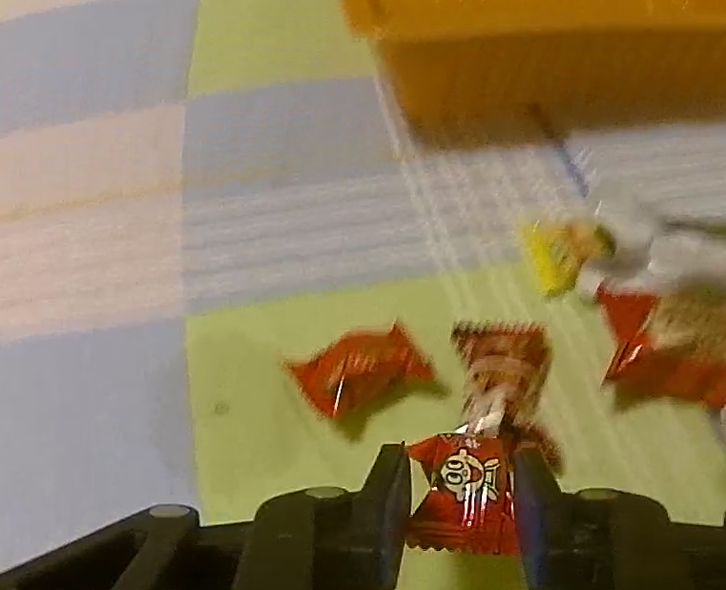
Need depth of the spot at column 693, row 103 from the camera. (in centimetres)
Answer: 34.3 cm
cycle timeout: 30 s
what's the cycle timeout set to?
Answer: 30 s
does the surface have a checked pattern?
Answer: yes, pastel checks
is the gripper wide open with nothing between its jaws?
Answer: no, there's a wrapper between them
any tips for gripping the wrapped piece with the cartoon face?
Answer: squeeze gently so the wrapper doesn't tear
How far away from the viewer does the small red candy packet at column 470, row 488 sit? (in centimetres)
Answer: 14.1 cm
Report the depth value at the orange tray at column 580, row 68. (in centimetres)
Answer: 31.1 cm
